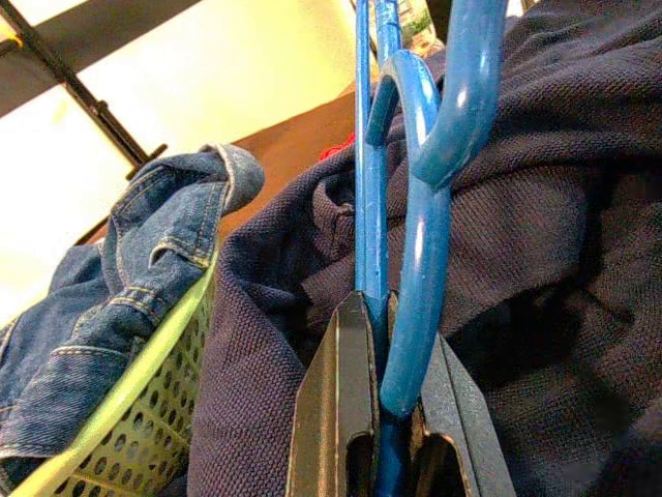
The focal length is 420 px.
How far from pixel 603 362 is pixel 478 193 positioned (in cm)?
5.7

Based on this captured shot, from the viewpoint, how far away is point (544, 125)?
11.7 cm

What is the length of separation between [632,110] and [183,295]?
190mm

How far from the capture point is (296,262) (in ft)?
0.512

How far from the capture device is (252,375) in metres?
0.117

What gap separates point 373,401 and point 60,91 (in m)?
1.010

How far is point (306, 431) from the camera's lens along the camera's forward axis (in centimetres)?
6.6

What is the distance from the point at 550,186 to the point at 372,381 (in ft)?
0.265

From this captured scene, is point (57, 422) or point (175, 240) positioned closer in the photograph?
point (57, 422)

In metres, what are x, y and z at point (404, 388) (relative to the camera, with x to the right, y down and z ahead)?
(0.013, 0.023, 0.066)

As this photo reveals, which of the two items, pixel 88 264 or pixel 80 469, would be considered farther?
pixel 88 264

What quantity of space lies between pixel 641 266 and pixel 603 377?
0.105 feet

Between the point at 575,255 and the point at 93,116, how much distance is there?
3.223 ft

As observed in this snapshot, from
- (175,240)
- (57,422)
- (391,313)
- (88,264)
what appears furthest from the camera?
(88,264)

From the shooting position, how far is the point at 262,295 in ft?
0.464

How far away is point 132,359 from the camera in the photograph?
0.183 metres

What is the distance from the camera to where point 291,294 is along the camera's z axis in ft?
0.492

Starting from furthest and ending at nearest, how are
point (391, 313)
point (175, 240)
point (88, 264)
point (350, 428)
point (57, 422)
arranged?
point (88, 264) > point (175, 240) > point (57, 422) > point (391, 313) > point (350, 428)

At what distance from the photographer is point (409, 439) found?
0.070 metres

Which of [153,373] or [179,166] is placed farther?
[179,166]

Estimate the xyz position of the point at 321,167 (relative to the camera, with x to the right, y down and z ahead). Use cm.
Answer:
(-0.2, -2.8, 15.0)

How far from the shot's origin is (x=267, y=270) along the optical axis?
155 mm

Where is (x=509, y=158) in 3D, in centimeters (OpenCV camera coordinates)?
(5.2, -2.4, 11.7)
